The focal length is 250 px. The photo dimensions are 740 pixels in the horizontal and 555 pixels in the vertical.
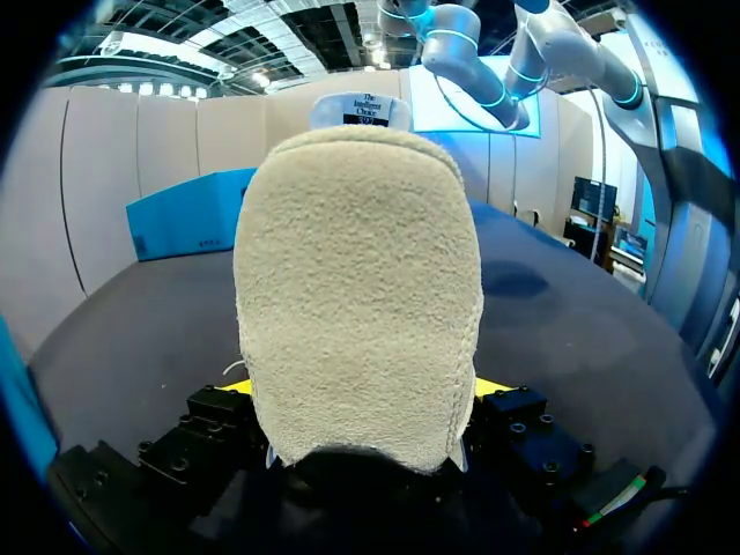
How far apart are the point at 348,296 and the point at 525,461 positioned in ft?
0.197

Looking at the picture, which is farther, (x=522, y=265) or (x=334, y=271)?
(x=522, y=265)

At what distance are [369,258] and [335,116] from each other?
15.4cm

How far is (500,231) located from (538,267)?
175mm

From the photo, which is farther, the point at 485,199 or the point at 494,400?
the point at 485,199

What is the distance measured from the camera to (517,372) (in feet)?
0.434

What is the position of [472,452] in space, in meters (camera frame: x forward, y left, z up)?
(0.066, -0.037, -0.061)

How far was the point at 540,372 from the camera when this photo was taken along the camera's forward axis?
0.128m

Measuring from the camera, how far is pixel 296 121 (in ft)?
6.899

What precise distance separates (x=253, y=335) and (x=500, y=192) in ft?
7.770

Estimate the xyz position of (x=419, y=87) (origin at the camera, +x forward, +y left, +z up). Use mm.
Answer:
(1521, -427, 1635)

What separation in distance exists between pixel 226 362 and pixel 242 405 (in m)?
0.107

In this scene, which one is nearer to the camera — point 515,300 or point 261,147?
point 515,300

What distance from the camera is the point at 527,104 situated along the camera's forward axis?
1.057 metres

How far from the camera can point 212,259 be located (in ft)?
1.146

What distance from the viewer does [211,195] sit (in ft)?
1.093

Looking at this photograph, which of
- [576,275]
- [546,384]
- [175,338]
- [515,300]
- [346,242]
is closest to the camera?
[346,242]

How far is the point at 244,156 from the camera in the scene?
2.155 metres

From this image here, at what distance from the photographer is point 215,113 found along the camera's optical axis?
1.688 m

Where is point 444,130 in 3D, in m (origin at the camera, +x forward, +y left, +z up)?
(1.583, -0.602, 1.206)

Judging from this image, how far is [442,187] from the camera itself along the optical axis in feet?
0.155

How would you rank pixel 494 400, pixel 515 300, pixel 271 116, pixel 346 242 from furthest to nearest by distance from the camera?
pixel 271 116 → pixel 515 300 → pixel 494 400 → pixel 346 242

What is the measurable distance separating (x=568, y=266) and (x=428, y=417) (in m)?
0.373
